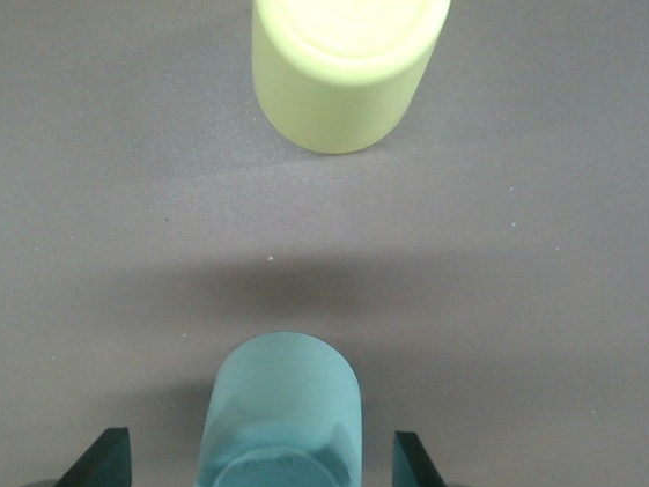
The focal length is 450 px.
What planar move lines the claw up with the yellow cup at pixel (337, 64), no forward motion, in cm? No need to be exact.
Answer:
The offset is 2 centimeters to the right and 12 centimeters up.
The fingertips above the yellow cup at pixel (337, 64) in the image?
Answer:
No.
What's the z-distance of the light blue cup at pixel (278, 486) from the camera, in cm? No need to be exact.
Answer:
Somewhere near 14 centimeters.
